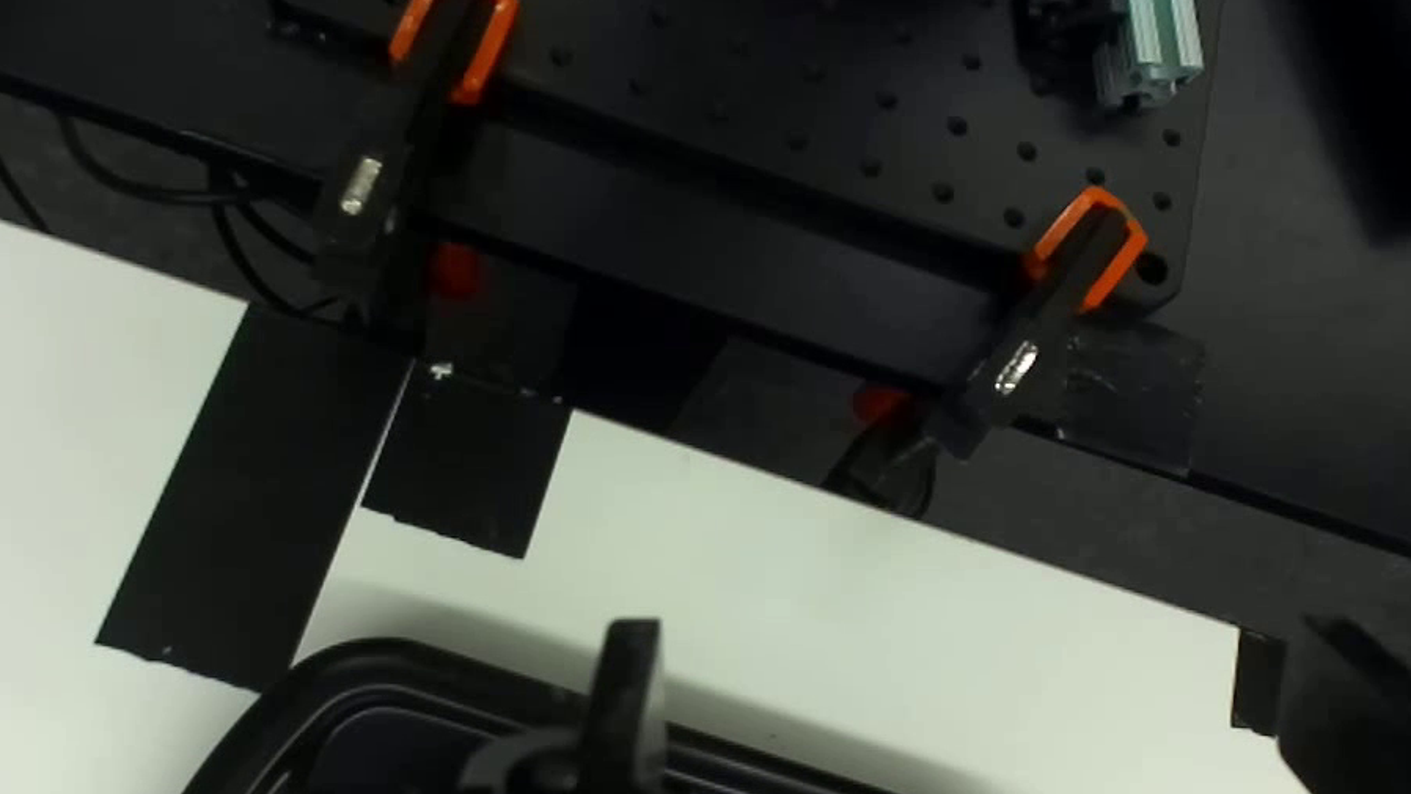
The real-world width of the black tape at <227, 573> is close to 5.0 cm.
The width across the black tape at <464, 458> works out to 4.9 cm.
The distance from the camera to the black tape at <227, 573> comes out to 32.4 cm.
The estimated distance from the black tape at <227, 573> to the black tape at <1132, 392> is 28.7 cm.
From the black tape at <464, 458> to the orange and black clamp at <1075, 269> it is 19.4 cm.
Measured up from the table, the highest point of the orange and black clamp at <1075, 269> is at 4.8 cm.
